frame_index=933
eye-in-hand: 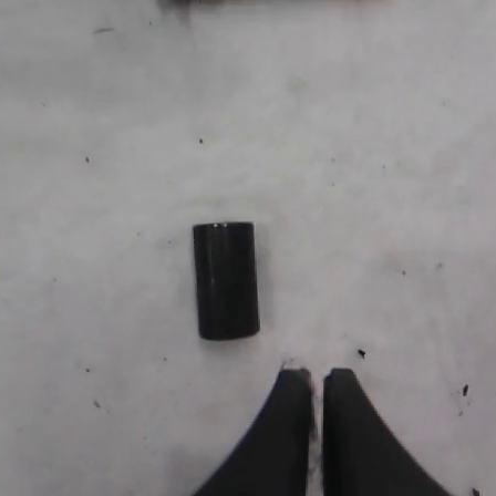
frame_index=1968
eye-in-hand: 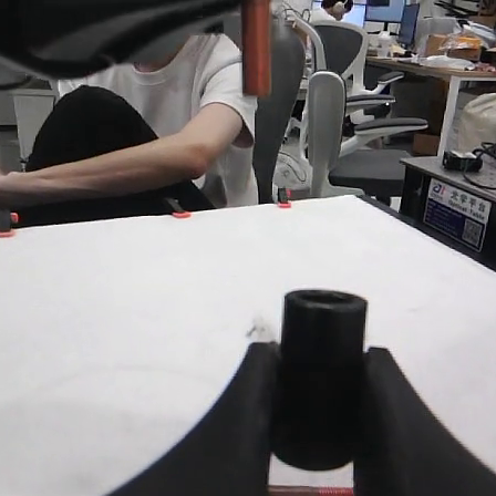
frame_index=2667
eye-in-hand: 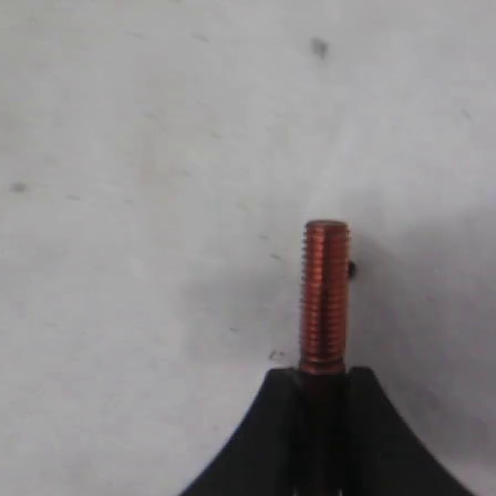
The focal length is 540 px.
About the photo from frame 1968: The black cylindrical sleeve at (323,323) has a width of 16 millimeters.
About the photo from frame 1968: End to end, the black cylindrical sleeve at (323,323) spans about 35 millimeters.
